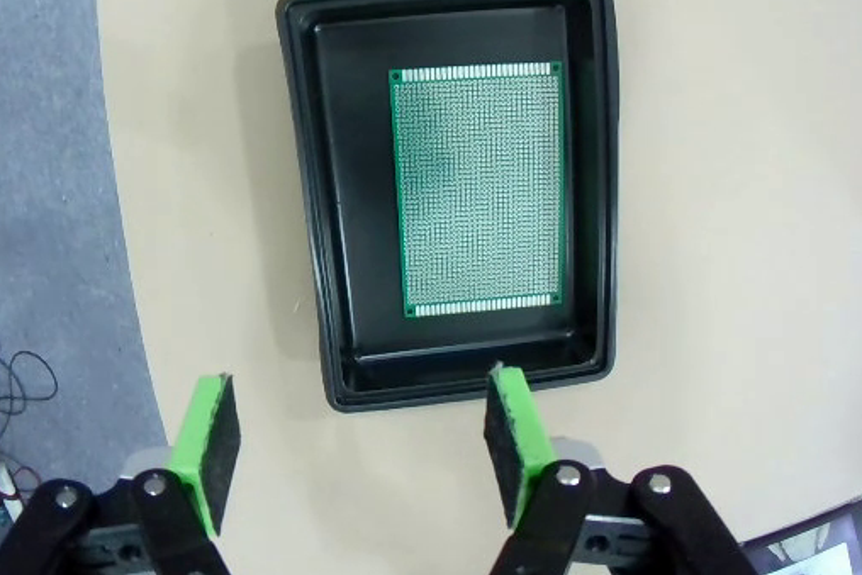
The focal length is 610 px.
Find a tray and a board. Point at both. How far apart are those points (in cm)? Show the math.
Tray: pixel (358, 204), depth ≈ 28.2 cm
Board: pixel (481, 189), depth ≈ 28.1 cm
Difference across the image ≈ 5.7 cm
Depth difference = 28.2 − 28.1 = 0.1 cm
Straight-line distance = √(difference across the image² + depth difference²) = √(5.7² + 0.1²) = 5.7 cm
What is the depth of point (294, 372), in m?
0.310
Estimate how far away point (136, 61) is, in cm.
26.7
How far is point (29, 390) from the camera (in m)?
1.295
